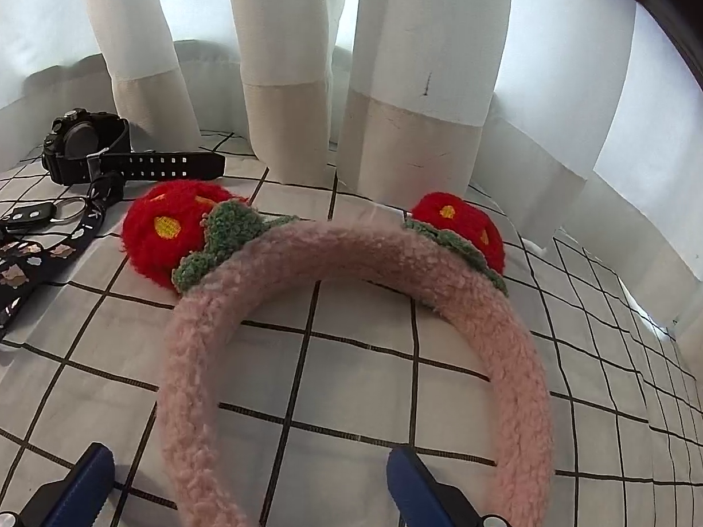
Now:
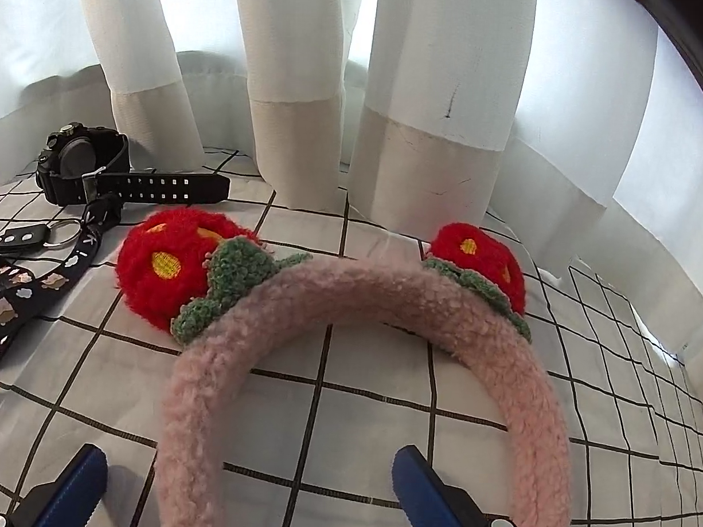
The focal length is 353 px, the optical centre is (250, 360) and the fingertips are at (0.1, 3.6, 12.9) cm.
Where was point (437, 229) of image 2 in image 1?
[419, 198]
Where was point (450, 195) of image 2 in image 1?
[431, 168]
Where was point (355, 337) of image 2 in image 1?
[341, 292]
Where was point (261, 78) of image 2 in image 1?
[253, 64]
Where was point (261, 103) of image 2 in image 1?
[253, 87]
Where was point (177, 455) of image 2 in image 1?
[177, 383]
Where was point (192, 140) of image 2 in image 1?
[190, 123]
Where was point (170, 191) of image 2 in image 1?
[169, 168]
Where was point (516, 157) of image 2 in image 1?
[498, 134]
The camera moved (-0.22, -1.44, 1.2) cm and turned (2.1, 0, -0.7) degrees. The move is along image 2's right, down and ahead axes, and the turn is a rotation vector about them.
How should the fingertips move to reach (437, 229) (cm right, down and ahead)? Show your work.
Same point in image 1: (419, 198)
Lens distortion: too large to triangulate
Depth ≈ 17.0 cm
Right of the camera ≈ 10.6 cm
Down from the camera ≈ -7.5 cm
From the fingertips = (right, down, depth) - fingertips = (10.6, -7.5, 17.0) - (0.1, 3.6, 12.9) = (10.5, -11.1, 4.1) cm
Would closing now pinch that exact spot? no
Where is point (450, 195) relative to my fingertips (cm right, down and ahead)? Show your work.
Same point in image 1: (431, 168)
Lens distortion: large, but it has little effect on this depth
With the camera's turn undone = (431, 168) rotated by (-2.1, 0, 0.7) degrees = (430, 187)
Parallax in x = 430 - 450 = -20 px
Pixels from centre = 430 - 250 = 180 px
Depth = (focal length × move right - pixels from centre × move ahead) / parallax = (353 × (-0.22) - 180 × 1.2) / (-20) = (-77.66 - 216) / (-20) = -293.66 / (-20) = 14.7 cm
Right of the camera ≈ 10.4 cm
Down from the camera ≈ -8.6 cm
From the fingertips = (right, down, depth) - fingertips = (10.4, -8.6, 14.7) - (0.1, 3.6, 12.9) = (10.3, -12.2, 1.8) cm
Would closing now pinch that exact spot? no
